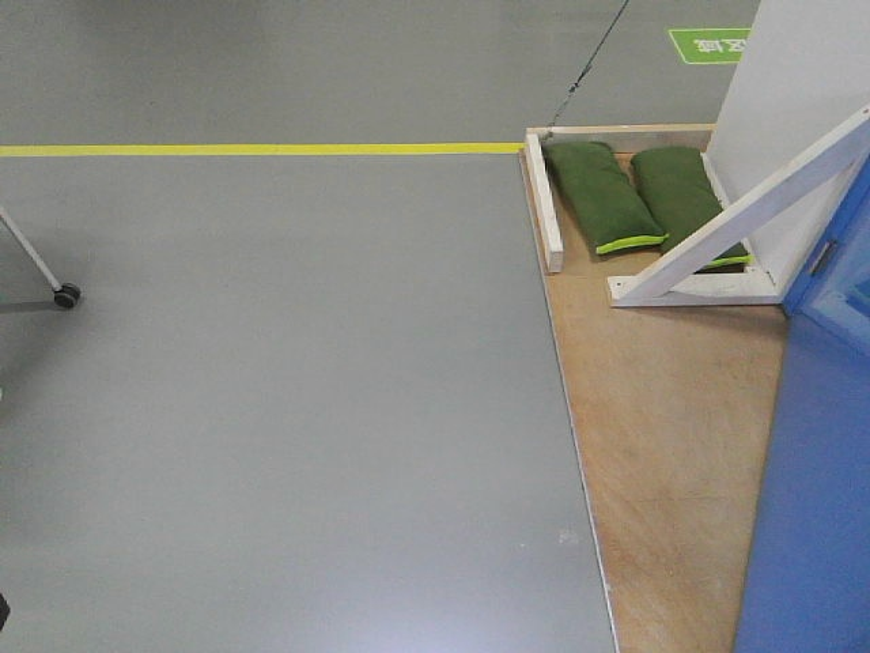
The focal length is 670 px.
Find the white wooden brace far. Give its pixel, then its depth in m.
(680, 286), 1.665 m
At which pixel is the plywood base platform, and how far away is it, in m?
(672, 410), 1.498 m
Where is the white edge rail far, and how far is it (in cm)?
(695, 135), 203.6 cm
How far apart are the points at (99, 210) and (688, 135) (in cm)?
178.1
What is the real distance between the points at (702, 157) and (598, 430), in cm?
104.5
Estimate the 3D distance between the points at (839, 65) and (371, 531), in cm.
132.4
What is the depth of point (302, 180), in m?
2.05
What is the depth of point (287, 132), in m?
2.18
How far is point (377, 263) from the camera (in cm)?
181.0
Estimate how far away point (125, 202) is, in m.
2.06
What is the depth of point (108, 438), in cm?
148.7
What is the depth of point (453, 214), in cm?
195.8
